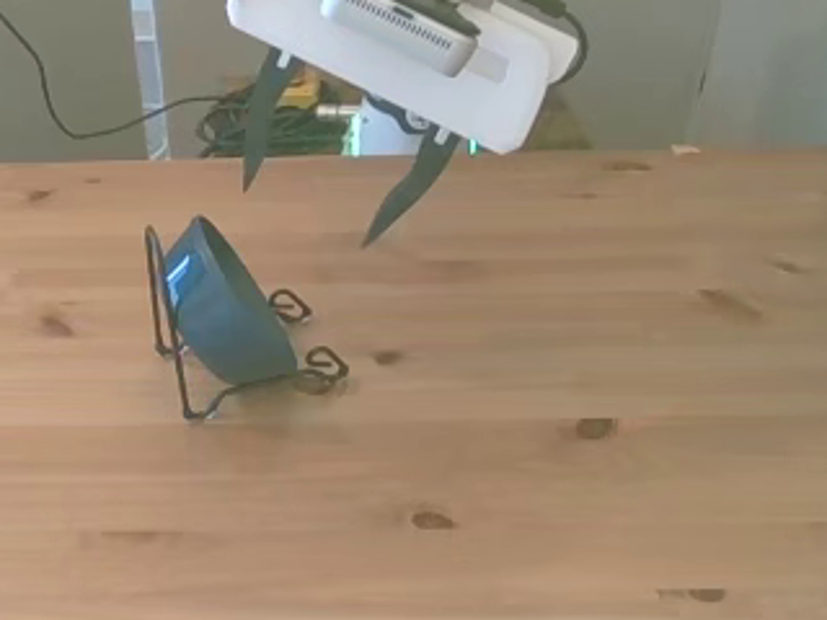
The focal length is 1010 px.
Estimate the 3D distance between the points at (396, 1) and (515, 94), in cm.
9.0
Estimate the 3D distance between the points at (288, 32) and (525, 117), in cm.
15.2
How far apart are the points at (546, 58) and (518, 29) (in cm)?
2.4
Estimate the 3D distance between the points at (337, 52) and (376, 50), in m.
0.024
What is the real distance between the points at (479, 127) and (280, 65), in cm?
12.8
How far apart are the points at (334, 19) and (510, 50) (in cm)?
10.5
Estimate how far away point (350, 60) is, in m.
0.616
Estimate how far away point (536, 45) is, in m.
0.590
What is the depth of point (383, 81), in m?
0.616
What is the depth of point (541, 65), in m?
0.593
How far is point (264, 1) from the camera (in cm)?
61.4
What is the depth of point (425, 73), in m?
0.609
